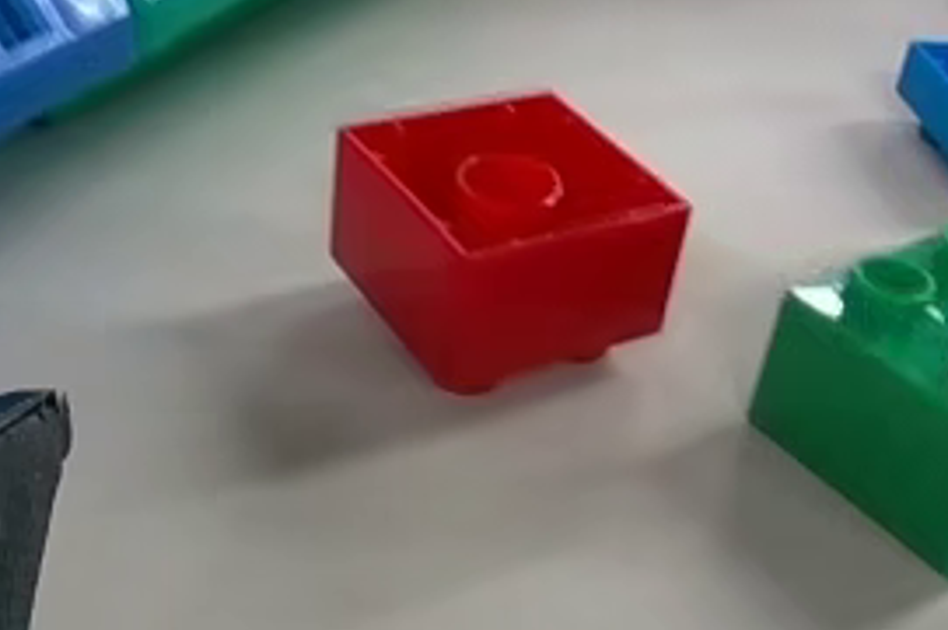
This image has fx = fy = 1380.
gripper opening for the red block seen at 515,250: 4 cm
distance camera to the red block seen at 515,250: 16 cm
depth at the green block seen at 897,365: 15 cm
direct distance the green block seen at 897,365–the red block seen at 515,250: 4 cm
